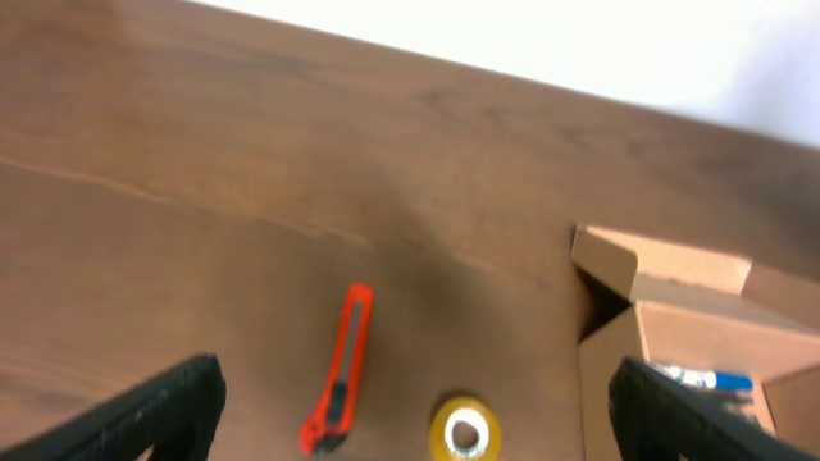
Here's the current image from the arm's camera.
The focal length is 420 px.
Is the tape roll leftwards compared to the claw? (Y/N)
N
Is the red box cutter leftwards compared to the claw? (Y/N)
Y
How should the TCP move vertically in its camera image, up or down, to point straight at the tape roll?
down
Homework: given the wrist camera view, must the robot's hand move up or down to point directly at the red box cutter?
down
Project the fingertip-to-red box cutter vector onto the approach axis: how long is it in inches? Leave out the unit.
6.0
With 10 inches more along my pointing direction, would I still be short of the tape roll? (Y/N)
N
